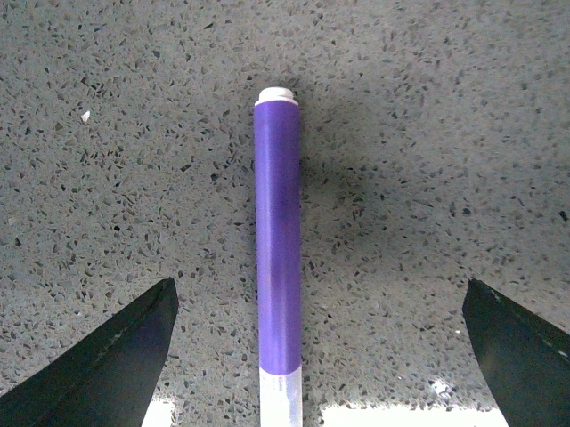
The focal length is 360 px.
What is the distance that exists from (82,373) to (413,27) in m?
0.149

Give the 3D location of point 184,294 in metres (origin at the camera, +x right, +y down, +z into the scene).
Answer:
(-0.037, 0.028, 0.133)

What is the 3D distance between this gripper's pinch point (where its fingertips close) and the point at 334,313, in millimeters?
37

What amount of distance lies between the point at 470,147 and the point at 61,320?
168 millimetres

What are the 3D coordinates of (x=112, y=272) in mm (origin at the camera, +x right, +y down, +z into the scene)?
(-64, 20, 132)

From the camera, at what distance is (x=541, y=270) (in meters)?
0.137

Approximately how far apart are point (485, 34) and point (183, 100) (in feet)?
0.385

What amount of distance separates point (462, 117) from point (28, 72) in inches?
6.41

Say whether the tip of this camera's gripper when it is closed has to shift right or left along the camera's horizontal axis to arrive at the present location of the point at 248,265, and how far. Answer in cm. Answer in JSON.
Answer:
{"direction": "left", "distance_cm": 2.3}

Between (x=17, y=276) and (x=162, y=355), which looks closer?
(x=162, y=355)

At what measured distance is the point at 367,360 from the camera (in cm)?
13.5

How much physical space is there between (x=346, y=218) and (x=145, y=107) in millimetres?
85

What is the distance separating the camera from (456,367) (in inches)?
5.35

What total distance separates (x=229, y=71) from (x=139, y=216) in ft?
0.208

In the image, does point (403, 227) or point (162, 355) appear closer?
point (162, 355)

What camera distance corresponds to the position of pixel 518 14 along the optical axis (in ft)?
0.441

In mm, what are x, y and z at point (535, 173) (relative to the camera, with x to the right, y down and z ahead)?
(97, -17, 136)

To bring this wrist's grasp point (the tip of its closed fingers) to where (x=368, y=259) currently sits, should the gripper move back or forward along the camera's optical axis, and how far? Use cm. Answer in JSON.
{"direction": "forward", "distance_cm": 3.3}

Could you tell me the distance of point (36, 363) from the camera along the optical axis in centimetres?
13.1

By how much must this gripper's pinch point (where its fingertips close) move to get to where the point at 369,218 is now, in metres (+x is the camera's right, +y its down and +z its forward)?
(0.023, -0.022, 0.033)

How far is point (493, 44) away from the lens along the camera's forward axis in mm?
134

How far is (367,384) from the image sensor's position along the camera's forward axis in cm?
13.5

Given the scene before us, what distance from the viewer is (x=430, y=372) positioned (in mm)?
136

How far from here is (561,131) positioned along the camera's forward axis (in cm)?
13.6
